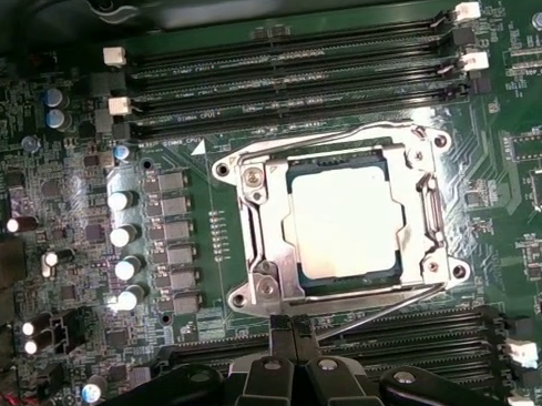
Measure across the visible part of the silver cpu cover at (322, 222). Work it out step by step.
Actual span ≈ 8.3 cm
Endpoints: (242, 234), (440, 205)
Span in pixels = √((440 - 242)² + (234 - 205)²) = 200 px
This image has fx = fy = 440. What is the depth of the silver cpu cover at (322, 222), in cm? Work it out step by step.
Distance from the camera = focal length × actual span / span in pixels = 440 × 8.3 / 200 = 18.3 cm
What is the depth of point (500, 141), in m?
0.188
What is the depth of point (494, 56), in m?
0.190
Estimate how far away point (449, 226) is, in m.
0.186
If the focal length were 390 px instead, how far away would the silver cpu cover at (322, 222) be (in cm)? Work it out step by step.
Distance from the camera = focal length × actual span / span in pixels = 390 × 8.3 / 200 = 16.2 cm
